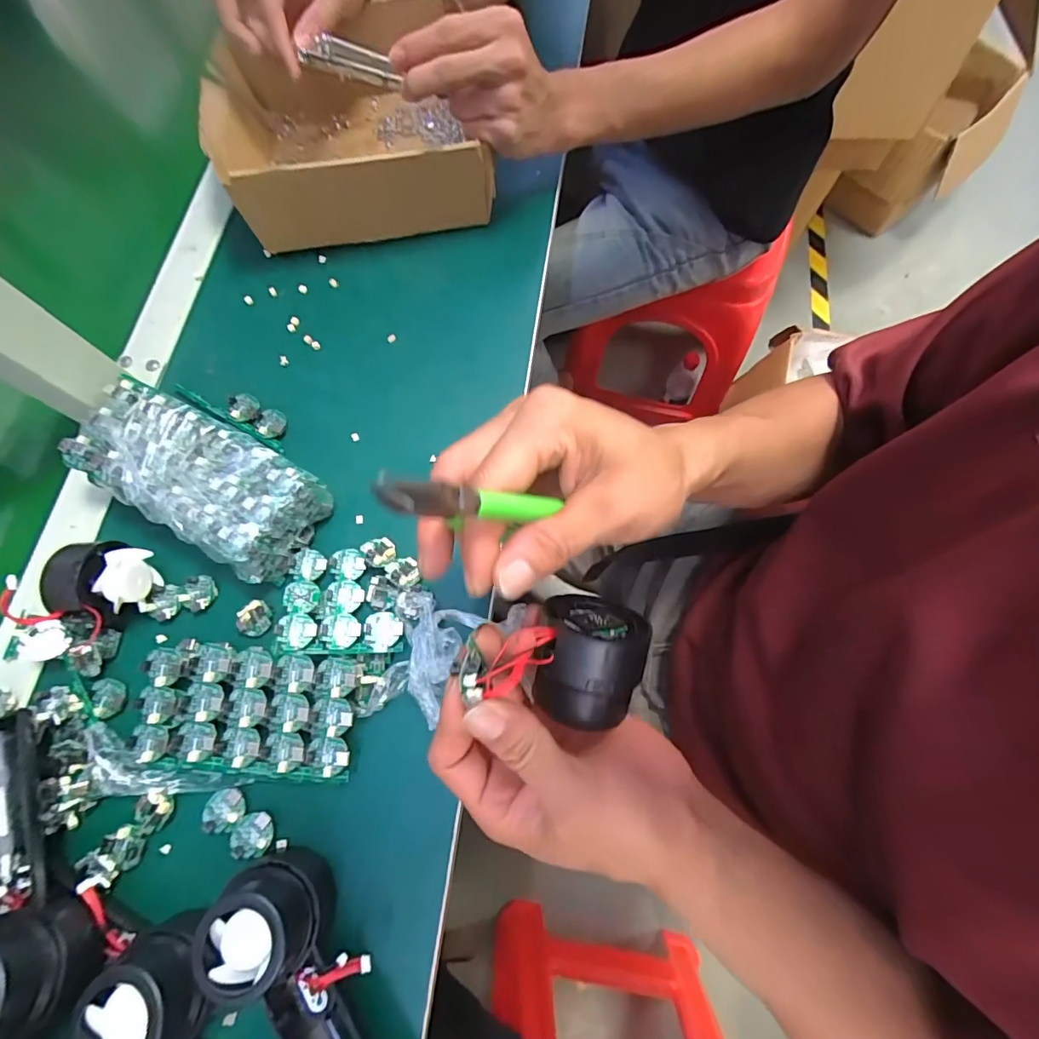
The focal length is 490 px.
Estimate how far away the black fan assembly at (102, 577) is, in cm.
32.8
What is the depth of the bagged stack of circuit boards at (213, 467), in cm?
34.8
